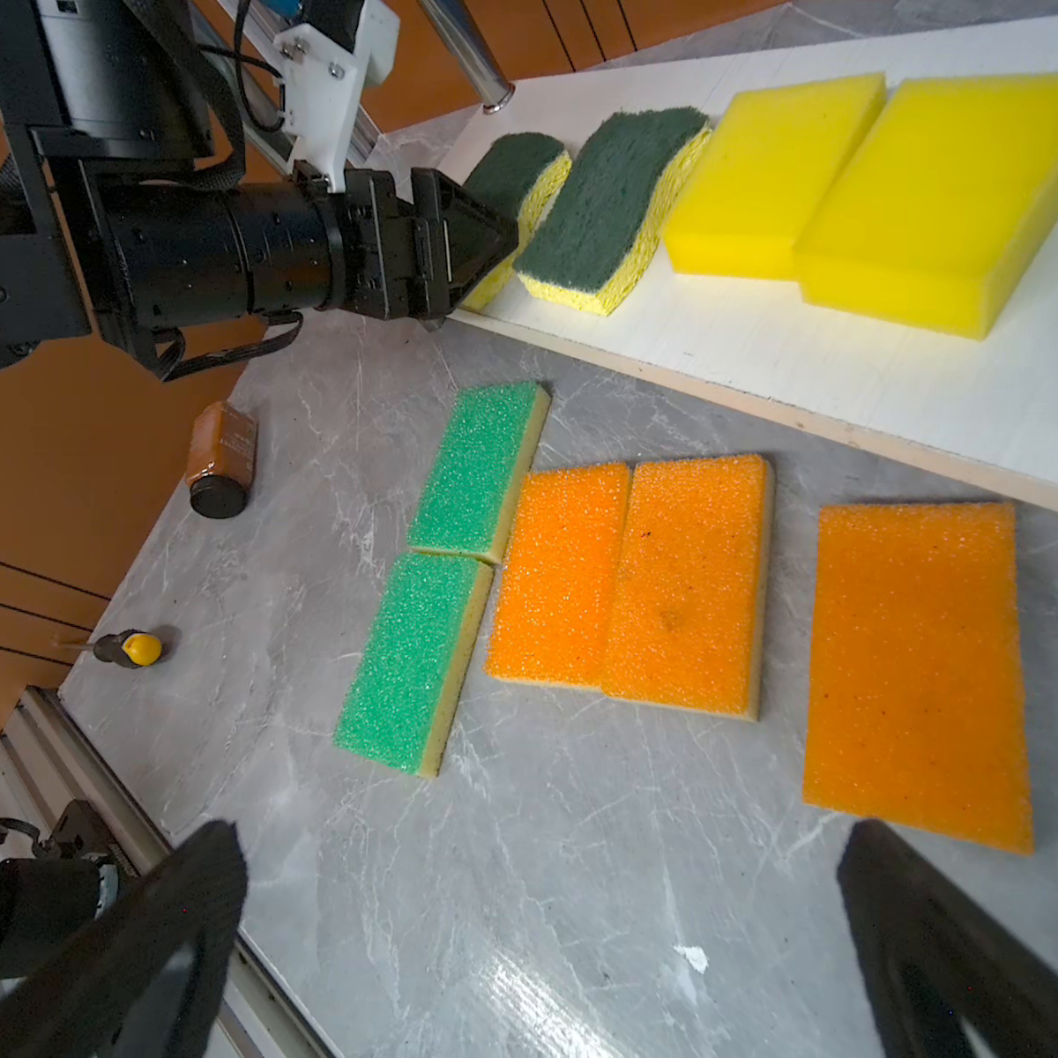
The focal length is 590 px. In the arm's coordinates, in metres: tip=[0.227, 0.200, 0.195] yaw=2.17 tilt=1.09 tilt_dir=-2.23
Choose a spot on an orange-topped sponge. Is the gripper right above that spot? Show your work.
Orange-topped sponge: at (913, 743)
Going straight down, the gripper lands at: (780, 873)
Offset right in the image ≈ 0.057 m
Offset up in the image ≈ 0.037 m
Image right, in the arm's axes = (cos(yaw), sin(yaw)) = (cos(2.17), sin(2.17)) = (-0.564, 0.826)
Image up, in the arm's axes = (-sin(yaw), cos(yaw)) = (-0.826, -0.564)
Move = offset right × image right + offset up × image up = 0.057 × (-0.564, 0.826) + 0.037 × (-0.826, -0.564) = (-0.063, 0.026) m
Target = tip + move = (0.227, 0.200) + (-0.063, 0.026) = (0.164, 0.226) m
Length of the move = √((-0.063)² + 0.026²) = 0.068 m
Lined up (within 0.02 m)? 0.068 ≥ 0.02, so no
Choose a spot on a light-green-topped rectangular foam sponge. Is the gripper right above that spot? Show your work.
Light-green-topped rectangular foam sponge: at (402, 699)
Going straight down, the gripper lands at: (780, 873)
Offset right in the image ≈ -0.190 m
Offset up in the image ≈ 0.085 m
Image right, in the arm's axes = (cos(yaw), sin(yaw)) = (cos(2.17), sin(2.17)) = (-0.564, 0.826)
Image up, in the arm's axes = (-sin(yaw), cos(yaw)) = (-0.826, -0.564)
Move = offset right × image right + offset up × image up = -0.190 × (-0.564, 0.826) + 0.085 × (-0.826, -0.564) = (0.037, -0.205) m
Target = tip + move = (0.227, 0.200) + (0.037, -0.205) = (0.264, -0.005) m
Length of the move = √(0.037² + (-0.205)²) = 0.208 m
Lined up (within 0.02 m)? 0.208 ≥ 0.02, so no
